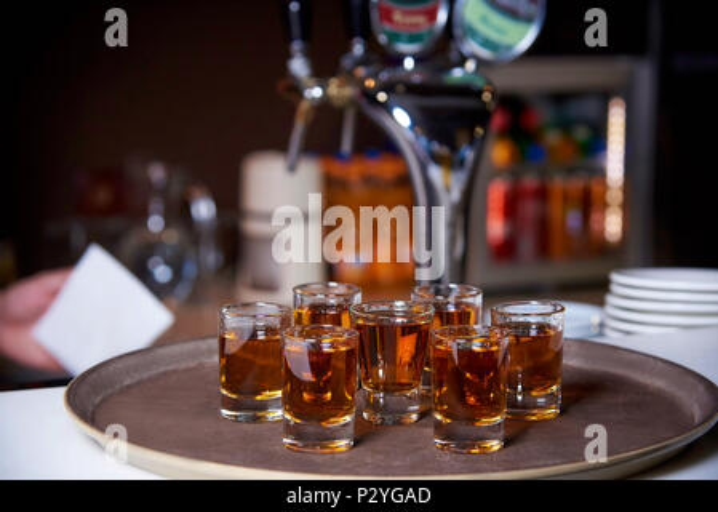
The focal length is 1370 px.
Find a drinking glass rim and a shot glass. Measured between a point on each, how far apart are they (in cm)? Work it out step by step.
Drinking glass rim: pixel (394, 312), depth ≈ 82.9 cm
Shot glass: pixel (319, 388), depth ≈ 77.4 cm
Offset in the image plane ≈ 6.0 cm
Depth offset = 82.9 − 77.4 = 5.5 cm
Straight-line distance = √(offset in the image plane² + depth offset²) = √(6.0² + 5.5²) = 8.1 cm
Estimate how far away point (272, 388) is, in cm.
82.7
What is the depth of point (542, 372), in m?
0.833
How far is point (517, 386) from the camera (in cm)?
83.0
